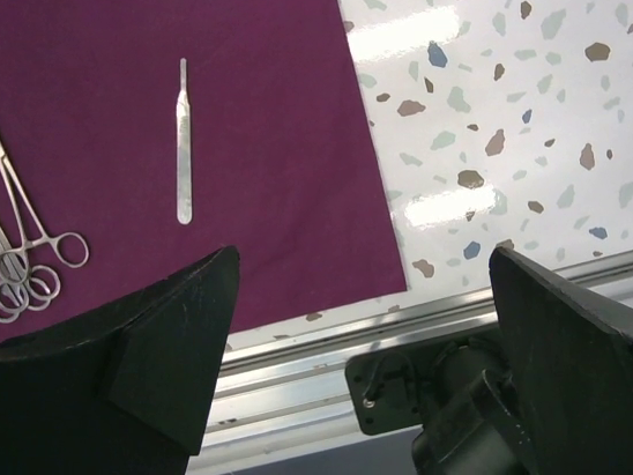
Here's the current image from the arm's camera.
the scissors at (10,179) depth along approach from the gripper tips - 15.6 centimeters
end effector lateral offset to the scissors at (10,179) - 27.7 centimeters to the left
